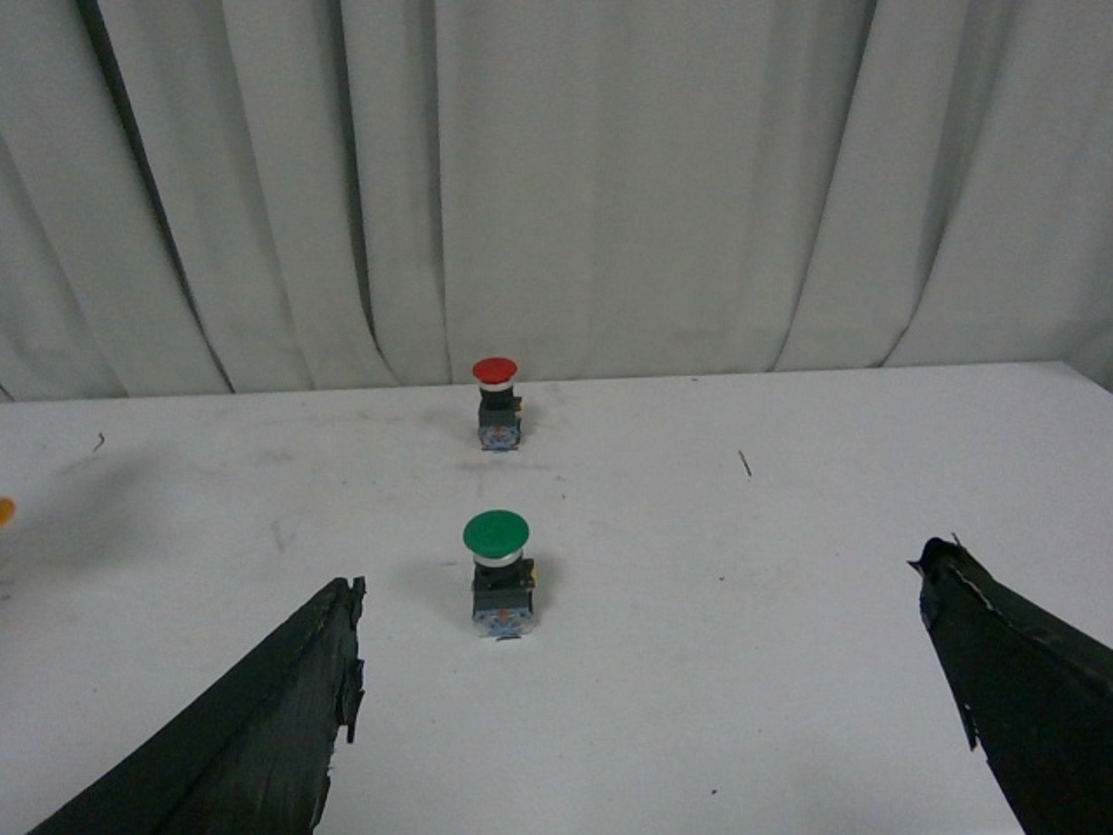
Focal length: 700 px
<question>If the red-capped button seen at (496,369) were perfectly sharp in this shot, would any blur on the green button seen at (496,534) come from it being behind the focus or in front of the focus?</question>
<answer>in front of the focus</answer>
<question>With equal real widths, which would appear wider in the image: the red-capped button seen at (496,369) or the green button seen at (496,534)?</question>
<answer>the green button</answer>
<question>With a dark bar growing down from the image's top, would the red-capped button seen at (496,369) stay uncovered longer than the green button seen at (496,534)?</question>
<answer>no</answer>
